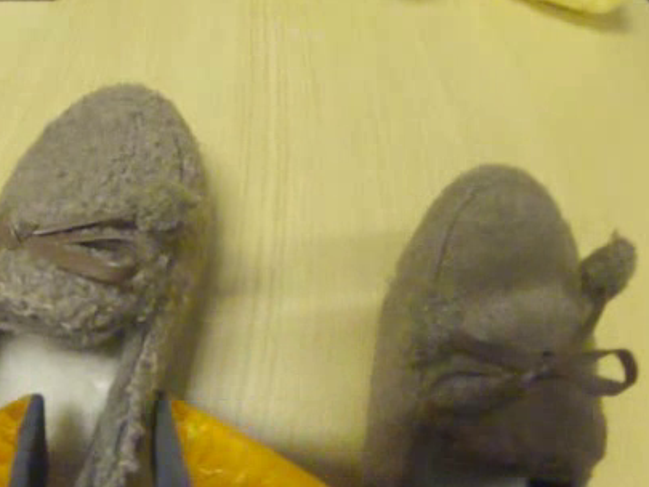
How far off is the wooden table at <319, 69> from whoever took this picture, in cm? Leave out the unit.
29.9
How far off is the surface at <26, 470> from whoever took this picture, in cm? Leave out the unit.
9.3
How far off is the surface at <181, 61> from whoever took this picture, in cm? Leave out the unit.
29.0
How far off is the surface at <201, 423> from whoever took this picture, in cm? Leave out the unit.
13.3
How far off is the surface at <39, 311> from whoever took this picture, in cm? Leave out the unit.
12.7
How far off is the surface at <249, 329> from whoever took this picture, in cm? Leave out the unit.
21.3
